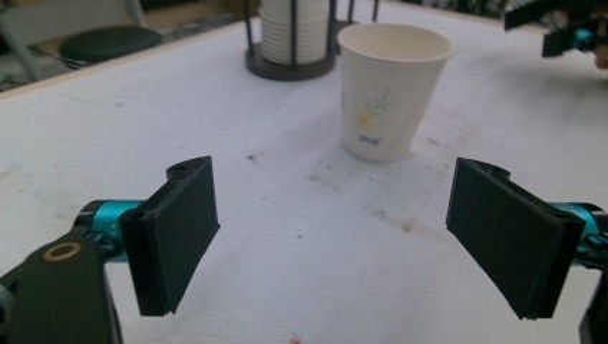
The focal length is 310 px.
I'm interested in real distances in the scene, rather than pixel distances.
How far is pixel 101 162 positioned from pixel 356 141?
186 mm

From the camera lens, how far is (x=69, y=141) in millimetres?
245

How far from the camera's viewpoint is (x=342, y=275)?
15.8cm

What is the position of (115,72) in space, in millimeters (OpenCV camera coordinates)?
(-209, -111, 345)

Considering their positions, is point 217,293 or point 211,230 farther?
point 217,293

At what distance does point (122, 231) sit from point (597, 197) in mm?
273

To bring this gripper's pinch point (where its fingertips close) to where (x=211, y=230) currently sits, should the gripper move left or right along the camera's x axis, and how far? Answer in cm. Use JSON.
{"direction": "left", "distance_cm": 4.0}

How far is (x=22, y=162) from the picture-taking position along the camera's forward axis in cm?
22.4

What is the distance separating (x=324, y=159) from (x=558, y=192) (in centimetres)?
16.0

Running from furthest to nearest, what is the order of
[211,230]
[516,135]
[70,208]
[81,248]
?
1. [516,135]
2. [70,208]
3. [211,230]
4. [81,248]

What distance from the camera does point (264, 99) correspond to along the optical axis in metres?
0.301

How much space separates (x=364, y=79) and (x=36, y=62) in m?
1.816

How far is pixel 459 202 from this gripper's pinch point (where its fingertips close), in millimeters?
42

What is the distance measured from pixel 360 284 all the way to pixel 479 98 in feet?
0.834

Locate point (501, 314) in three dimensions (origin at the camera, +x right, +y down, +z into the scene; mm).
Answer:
(93, 67, 143)

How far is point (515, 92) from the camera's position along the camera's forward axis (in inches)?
12.75

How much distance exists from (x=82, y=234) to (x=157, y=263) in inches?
0.82

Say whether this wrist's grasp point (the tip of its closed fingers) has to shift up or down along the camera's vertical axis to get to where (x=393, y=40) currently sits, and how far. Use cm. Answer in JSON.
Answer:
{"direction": "up", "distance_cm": 10.1}

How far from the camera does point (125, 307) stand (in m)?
0.144

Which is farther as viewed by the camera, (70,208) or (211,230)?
(70,208)

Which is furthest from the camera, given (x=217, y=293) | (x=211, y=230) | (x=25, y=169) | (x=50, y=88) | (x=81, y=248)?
(x=50, y=88)

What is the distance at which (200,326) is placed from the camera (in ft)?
0.453

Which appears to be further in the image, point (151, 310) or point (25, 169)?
point (25, 169)

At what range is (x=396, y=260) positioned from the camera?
0.166 meters

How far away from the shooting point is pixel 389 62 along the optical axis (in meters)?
0.174

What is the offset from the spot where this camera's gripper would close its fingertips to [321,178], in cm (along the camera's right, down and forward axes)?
(0.3, -0.2, 10.3)

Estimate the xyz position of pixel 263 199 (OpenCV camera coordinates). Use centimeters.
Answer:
(-2.5, 1.8, 19.9)
